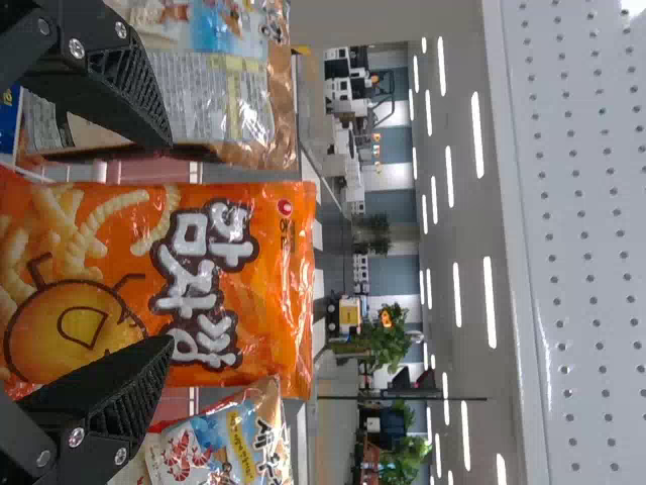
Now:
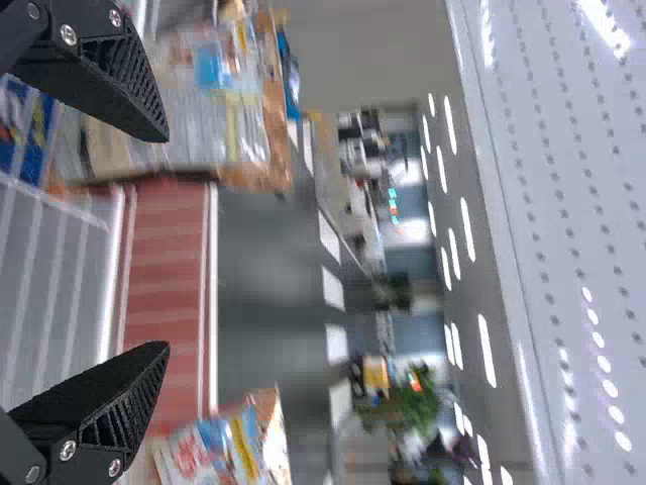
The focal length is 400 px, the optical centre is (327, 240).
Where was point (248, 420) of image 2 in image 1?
[247, 418]
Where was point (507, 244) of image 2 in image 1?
[520, 241]
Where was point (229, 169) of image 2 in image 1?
[229, 148]
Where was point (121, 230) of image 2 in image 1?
hidden
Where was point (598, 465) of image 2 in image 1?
[585, 461]
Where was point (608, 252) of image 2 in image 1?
[620, 256]
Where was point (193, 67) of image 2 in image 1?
[188, 23]
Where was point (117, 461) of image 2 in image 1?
on the gripper
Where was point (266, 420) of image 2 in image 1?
[267, 417]
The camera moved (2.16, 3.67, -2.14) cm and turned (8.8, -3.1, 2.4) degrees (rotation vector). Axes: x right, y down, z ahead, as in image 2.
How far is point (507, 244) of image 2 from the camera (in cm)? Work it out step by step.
Match in image 1: (520, 241)
Lens distortion: small
Corrected for the turn = (520, 241) rotated by (-8.8, 3.1, -2.4) degrees = (551, 295)
Parallax in y = 295 - 244 = 51 px
Pixels from centre = 295 - 240 = 55 px
Depth = (focal length × move down - pixels from centre × move ahead) / parallax = (400 × 3.67 - 55 × (-2.14)) / 51 = (1468 - (-117.7)) / 51 = 1585.7 / 51 = 31.1 cm
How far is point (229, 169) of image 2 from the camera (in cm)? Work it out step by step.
Match in image 1: (229, 148)
Lens distortion: small
Corrected for the turn = (229, 148) rotated by (-8.8, 3.1, -2.4) degrees = (251, 215)
Parallax in y = 215 - 169 = 46 px
Pixels from centre = 215 - 240 = -25 px
Depth = (focal length × move down - pixels from centre × move ahead) / parallax = (400 × 3.67 - (-25) × (-2.14)) / 46 = (1468 - 53.5) / 46 = 1414.5 / 46 = 30.8 cm
